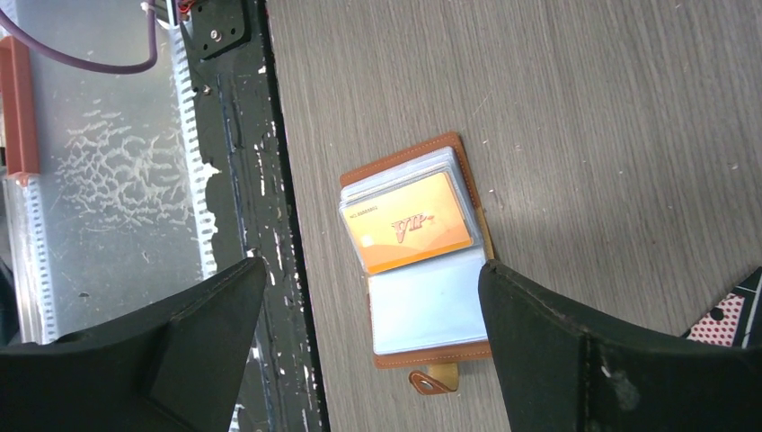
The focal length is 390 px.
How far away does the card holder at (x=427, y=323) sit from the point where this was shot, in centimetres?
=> Estimated at 27.0 cm.
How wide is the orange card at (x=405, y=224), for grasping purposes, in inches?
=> Roughly 2.1 in.
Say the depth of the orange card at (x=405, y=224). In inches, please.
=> The orange card at (x=405, y=224) sits about 11.0 in away.
